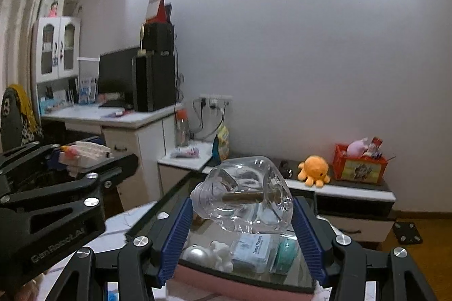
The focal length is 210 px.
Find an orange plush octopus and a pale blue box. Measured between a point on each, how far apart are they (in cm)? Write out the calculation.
Orange plush octopus: pixel (313, 170), depth ≈ 108.8 cm
Pale blue box: pixel (252, 253), depth ≈ 27.5 cm
Gap across the image ≈ 38.7 cm
Depth gap = 108.8 − 27.5 = 81.3 cm
Distance = √(gap across the image² + depth gap²) = √(38.7² + 81.3²) = 90.0 cm
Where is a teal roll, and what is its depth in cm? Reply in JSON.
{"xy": [286, 253], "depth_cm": 26.5}
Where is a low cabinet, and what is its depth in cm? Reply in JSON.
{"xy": [356, 191], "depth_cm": 102.9}
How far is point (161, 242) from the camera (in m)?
0.073
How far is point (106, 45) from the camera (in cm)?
150.0
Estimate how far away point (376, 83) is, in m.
1.083
